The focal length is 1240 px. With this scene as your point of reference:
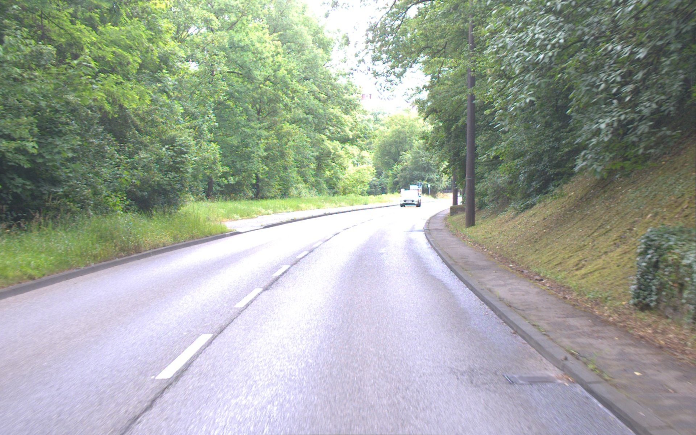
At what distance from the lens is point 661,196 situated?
21250 millimetres

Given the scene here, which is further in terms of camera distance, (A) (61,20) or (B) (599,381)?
(A) (61,20)

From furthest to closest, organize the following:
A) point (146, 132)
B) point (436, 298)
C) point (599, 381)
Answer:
point (146, 132) > point (436, 298) > point (599, 381)

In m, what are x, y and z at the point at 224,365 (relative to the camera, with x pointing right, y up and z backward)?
(-1.06, -1.33, -10.87)

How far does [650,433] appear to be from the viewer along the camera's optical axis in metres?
7.67

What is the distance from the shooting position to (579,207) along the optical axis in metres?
29.8

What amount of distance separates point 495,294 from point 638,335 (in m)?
5.53

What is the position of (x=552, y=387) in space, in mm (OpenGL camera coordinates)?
(1642, -1379, -9877)

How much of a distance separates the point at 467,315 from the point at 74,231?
11.5 meters

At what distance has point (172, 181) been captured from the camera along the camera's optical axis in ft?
126

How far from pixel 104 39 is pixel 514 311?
55.5 ft

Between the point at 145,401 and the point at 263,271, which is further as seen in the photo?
the point at 263,271

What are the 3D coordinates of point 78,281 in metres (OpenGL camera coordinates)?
(-4.34, -1.11, -20.21)

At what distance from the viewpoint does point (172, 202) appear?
1572 inches

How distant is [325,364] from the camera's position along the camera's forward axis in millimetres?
11014

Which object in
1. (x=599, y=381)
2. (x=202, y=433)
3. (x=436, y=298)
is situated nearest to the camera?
(x=202, y=433)

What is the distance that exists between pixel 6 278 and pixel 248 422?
10529 mm

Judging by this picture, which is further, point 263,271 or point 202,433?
point 263,271

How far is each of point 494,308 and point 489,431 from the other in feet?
28.5

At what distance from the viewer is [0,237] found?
23.0 meters

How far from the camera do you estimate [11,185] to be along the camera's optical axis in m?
23.3

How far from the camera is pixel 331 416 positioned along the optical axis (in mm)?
8491

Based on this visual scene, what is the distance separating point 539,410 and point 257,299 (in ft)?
29.1
